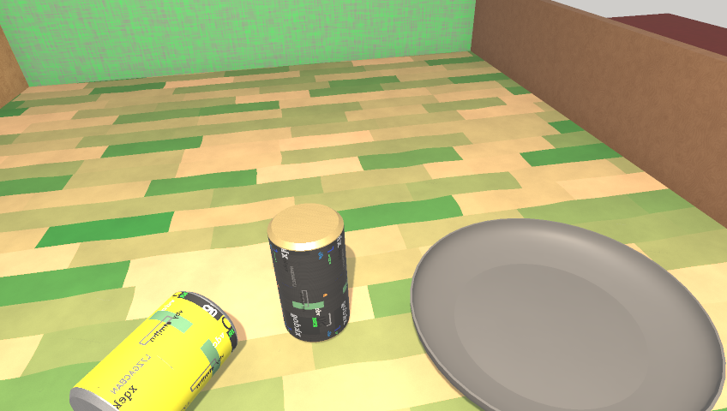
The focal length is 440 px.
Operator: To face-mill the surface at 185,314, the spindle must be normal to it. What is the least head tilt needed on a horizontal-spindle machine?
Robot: 75°
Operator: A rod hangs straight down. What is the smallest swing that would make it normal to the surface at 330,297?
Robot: 90°
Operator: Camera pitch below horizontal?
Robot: 34°
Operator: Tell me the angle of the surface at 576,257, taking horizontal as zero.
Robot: 22°
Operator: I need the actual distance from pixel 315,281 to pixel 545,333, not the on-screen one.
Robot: 22.7 cm
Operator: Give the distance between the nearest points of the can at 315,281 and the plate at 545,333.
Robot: 6.0 cm
